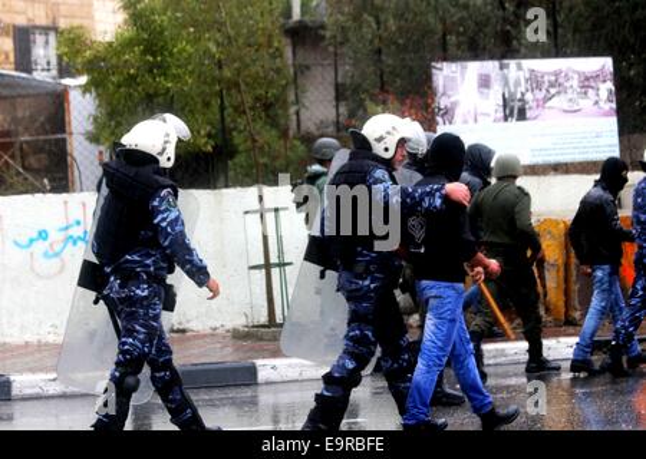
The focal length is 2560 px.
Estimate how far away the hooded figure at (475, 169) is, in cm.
1852.5
